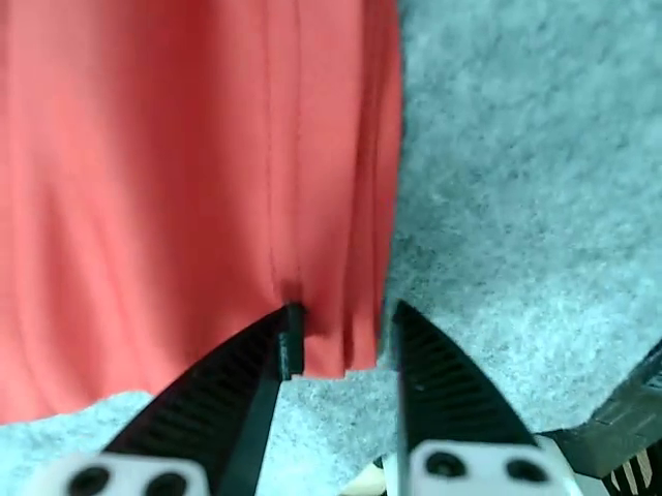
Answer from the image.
Q1. Estimate the camera's range to the spot at <262, 393>.
A1. Approximately 10.1 centimeters.

Q2. For this image, is the spot at <86, 274> less than 6 centimeters away from the camera? Yes or no?
A2. No.

Q3. Estimate depth: the spot at <283, 362>.
A3. Approximately 11.6 centimeters.

Q4. Find the distance between the spot at <258, 188> and the camera.
A4. Approximately 11.0 centimeters.

Q5. Report the point-to-point distance between the spot at <258, 188> and the spot at <266, 48>.
A5. Approximately 3.1 centimeters.

